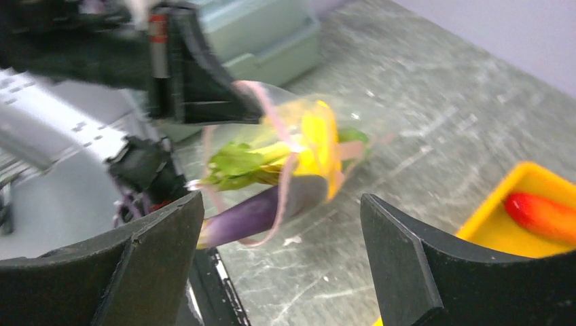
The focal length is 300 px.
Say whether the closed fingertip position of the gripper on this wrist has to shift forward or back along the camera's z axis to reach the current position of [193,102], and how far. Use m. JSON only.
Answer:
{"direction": "forward", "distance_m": 0.129}

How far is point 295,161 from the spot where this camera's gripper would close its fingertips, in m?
0.151

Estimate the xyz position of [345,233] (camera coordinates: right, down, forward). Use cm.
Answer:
(8.7, 12.0, 49.3)

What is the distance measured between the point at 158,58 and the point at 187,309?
1.331 ft

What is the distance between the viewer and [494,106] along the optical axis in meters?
0.568

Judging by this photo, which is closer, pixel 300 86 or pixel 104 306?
pixel 104 306

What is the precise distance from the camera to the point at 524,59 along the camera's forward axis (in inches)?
23.26

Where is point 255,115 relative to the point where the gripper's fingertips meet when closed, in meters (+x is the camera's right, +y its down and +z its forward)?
(-0.033, -0.065, 0.150)

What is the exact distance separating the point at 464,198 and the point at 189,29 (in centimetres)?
47.4

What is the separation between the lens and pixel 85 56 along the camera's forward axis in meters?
0.233

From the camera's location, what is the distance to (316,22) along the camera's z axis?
0.626m

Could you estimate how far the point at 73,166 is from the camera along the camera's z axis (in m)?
0.705

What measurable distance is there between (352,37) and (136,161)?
59.0cm

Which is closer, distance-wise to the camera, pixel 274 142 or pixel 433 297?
pixel 433 297

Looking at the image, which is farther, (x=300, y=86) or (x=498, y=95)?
(x=300, y=86)

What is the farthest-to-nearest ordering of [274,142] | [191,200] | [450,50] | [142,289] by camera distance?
1. [450,50]
2. [274,142]
3. [191,200]
4. [142,289]

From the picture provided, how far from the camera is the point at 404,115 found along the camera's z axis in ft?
1.964

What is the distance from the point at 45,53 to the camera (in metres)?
0.230

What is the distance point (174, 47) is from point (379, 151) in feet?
1.394

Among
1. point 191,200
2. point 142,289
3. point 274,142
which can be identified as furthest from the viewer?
point 274,142

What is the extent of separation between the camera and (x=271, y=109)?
0.297 metres

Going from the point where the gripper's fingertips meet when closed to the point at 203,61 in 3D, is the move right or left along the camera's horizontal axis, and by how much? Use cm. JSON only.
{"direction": "left", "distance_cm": 7.1}

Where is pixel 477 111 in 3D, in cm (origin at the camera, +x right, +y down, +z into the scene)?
(35.9, -9.9, 57.0)

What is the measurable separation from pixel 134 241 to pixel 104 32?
0.224 meters

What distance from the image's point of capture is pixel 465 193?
489 millimetres

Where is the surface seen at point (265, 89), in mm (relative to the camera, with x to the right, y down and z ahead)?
(-28, -73, 300)

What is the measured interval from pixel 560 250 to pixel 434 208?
17.0 cm
